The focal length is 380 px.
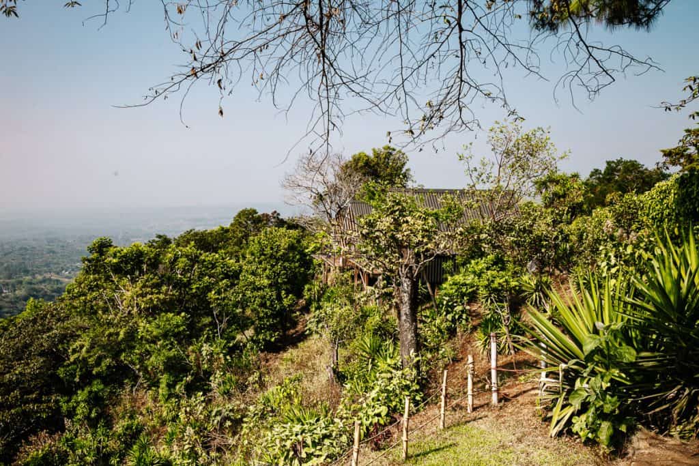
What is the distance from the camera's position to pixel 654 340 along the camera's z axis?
3.55 metres

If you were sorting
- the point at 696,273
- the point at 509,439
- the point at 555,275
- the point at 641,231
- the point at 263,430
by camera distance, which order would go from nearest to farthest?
the point at 696,273
the point at 509,439
the point at 263,430
the point at 641,231
the point at 555,275

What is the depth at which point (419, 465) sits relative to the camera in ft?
15.3

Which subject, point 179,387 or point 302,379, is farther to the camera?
point 179,387

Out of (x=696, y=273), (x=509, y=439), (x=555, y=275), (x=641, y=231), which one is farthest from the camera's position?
(x=555, y=275)

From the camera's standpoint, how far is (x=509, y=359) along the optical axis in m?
7.88

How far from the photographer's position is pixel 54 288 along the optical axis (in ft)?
213

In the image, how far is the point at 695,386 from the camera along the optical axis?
327 cm

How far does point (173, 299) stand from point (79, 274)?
5396 millimetres

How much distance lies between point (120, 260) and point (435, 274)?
13.3m

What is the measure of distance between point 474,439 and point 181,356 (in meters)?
11.7

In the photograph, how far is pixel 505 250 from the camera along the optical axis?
31.7 feet

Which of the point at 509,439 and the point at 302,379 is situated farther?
the point at 302,379

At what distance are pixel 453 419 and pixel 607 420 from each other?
2.71 metres

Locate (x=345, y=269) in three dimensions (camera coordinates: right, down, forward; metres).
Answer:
(-0.16, 1.56, 16.34)

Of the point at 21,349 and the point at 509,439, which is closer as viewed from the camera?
the point at 509,439

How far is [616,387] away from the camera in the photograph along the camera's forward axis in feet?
11.6

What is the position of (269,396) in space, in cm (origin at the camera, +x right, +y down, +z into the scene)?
(-164, 338, 782)

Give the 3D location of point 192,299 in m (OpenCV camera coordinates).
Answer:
(-6.72, 2.84, 16.25)

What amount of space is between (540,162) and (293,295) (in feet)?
37.9

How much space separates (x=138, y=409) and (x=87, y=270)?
5944 mm

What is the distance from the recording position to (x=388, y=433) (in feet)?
20.2

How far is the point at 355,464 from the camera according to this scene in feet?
14.5
